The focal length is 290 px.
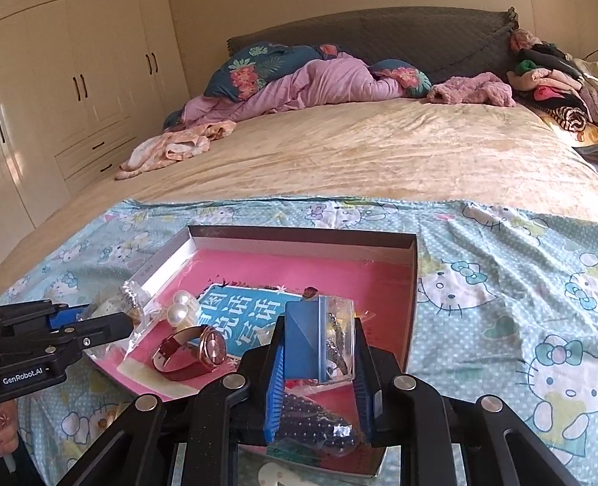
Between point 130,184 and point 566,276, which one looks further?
point 130,184

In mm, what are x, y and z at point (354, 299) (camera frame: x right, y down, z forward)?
(51, 52, 264)

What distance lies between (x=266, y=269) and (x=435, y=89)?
1213mm

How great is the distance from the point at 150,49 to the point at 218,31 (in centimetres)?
67.1

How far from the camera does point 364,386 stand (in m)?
0.075

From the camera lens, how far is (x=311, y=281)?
0.974ft

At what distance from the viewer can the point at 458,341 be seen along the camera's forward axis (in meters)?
0.200

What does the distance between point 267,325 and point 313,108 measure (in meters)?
1.301

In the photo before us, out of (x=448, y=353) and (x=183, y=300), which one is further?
(x=183, y=300)

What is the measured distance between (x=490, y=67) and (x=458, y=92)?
64.5 centimetres

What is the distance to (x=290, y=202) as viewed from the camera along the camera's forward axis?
1.506 feet

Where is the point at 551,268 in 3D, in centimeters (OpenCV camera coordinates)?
(27.1, 2.5, 22.5)

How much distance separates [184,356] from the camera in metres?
0.241

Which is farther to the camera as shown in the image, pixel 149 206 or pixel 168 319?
pixel 149 206

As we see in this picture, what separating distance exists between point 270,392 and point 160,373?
199 millimetres

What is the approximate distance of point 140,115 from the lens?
7.043ft

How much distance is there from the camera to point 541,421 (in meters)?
0.115

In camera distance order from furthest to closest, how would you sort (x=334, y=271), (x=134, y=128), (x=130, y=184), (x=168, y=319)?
(x=134, y=128)
(x=130, y=184)
(x=334, y=271)
(x=168, y=319)

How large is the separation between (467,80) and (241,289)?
138.4 centimetres

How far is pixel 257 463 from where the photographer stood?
0.513 ft

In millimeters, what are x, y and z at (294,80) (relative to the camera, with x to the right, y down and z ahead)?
(-33, -822, 1313)

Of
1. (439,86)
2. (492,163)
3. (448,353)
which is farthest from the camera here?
(439,86)

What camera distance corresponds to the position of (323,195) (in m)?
0.456
